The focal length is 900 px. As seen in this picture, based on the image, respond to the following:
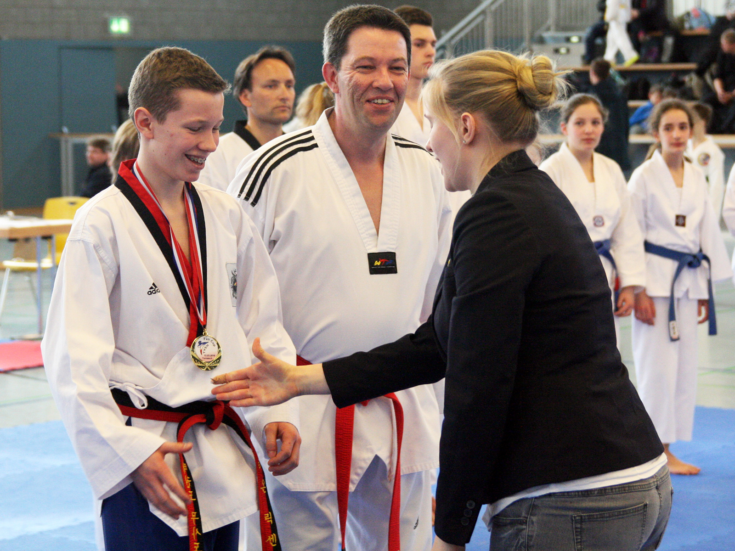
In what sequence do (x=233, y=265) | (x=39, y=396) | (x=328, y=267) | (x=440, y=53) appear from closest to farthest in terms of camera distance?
1. (x=233, y=265)
2. (x=328, y=267)
3. (x=39, y=396)
4. (x=440, y=53)

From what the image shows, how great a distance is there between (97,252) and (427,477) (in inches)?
44.4

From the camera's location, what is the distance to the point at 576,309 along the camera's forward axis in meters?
1.47

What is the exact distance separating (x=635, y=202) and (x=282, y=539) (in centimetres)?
287

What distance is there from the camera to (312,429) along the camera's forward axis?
2.21 meters

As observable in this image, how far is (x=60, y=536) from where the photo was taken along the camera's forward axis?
344cm

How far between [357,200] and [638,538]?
44.2 inches

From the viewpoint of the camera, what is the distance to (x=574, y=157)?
4.45 metres

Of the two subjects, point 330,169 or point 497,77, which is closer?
point 497,77

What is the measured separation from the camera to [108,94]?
1610 centimetres

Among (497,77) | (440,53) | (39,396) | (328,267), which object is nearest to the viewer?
(497,77)

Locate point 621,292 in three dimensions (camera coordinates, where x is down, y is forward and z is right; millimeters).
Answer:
(80, 4222, 1182)

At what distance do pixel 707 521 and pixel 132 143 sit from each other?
2.66 meters

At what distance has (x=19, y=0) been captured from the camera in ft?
48.3

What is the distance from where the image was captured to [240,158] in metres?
3.92

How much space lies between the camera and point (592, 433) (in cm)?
144

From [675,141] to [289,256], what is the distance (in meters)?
2.80

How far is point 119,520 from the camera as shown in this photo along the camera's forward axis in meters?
1.69

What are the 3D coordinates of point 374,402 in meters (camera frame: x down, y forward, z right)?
(0.32, 2.26, 0.02)

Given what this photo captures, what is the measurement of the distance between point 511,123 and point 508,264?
0.31m

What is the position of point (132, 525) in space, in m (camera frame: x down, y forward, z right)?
(0.47, 1.68, -0.44)

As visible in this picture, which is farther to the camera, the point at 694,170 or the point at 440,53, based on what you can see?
the point at 440,53
